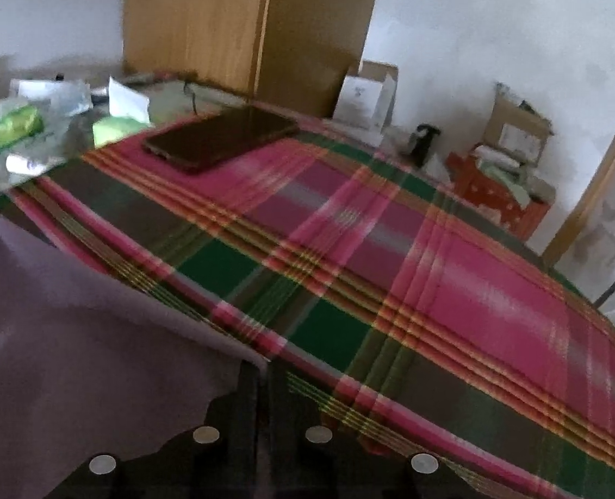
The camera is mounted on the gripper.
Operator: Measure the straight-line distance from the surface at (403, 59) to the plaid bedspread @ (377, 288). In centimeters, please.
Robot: 117.9 cm.
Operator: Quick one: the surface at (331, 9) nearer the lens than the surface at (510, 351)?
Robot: Nope.
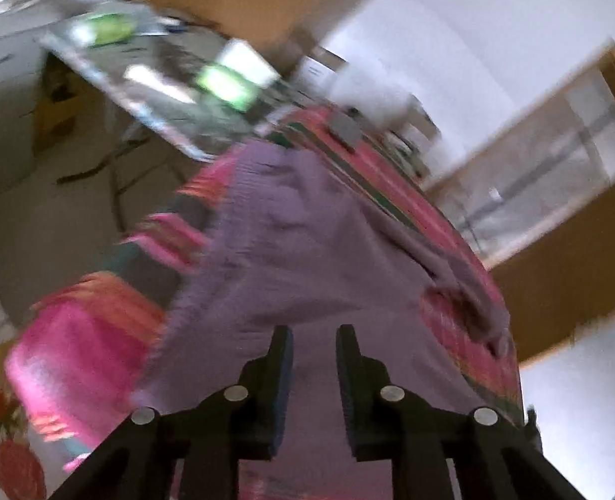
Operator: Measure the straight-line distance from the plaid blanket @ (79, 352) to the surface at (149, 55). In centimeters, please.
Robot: 68.1 cm.
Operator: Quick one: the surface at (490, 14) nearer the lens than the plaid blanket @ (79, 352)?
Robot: Nope.
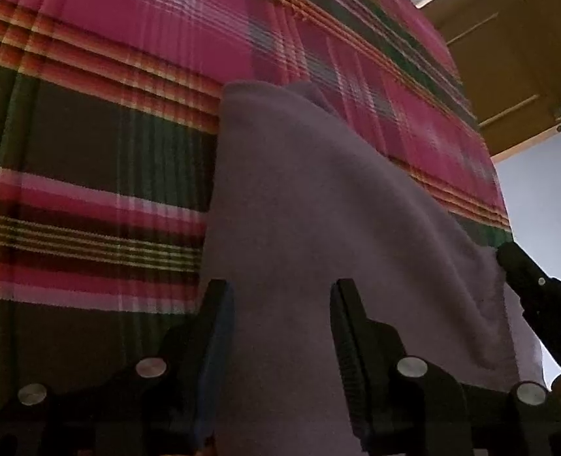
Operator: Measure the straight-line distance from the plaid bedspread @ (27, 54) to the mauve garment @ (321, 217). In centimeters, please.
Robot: 13.2 cm.
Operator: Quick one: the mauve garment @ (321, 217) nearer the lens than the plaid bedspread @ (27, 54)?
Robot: Nope.
